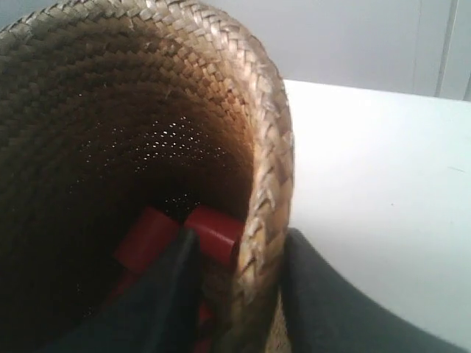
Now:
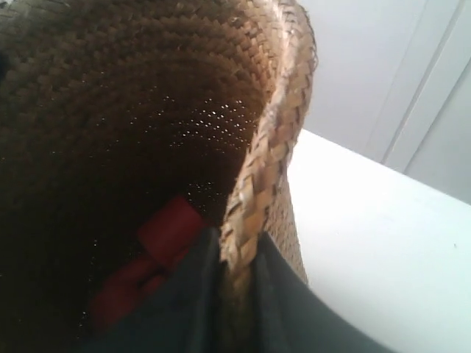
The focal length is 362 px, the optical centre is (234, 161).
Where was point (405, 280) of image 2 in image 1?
[468, 258]
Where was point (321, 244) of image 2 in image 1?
[346, 232]
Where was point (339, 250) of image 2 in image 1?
[371, 235]
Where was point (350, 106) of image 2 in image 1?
[348, 37]
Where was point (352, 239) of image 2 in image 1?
[385, 216]
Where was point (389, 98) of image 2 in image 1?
[396, 13]
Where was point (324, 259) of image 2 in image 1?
[352, 252]
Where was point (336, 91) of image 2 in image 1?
[325, 24]
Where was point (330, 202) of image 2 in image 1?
[347, 173]
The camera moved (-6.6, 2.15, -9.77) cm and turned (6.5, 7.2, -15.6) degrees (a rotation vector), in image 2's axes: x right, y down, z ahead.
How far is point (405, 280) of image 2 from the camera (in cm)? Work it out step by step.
Same point in image 1: (468, 258)
Lens distortion: small
Corrected for the turn = (468, 258) rotated by (-6.5, -7.2, 15.6) degrees = (379, 348)
Parallax in y = 348 - 280 = 68 px
Pixels from centre = 348 - 161 = 187 px
Depth = (focal length * move down - pixels from centre * move ahead) / parallax = (362 * 2.15 - 187 * (-9.77)) / 68 = (778.3 - (-1826.99)) / 68 = 2605.29 / 68 = 38.3 cm
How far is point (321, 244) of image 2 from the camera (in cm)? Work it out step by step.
Same point in image 1: (346, 232)
Lens distortion: small
Corrected for the turn = (346, 232) rotated by (-6.5, -7.2, 15.6) degrees = (272, 295)
Parallax in y = 295 - 244 = 51 px
Pixels from centre = 295 - 161 = 134 px
Depth = (focal length * move down - pixels from centre * move ahead) / parallax = (362 * 2.15 - 134 * (-9.77)) / 51 = (778.3 - (-1309.18)) / 51 = 2087.48 / 51 = 40.9 cm
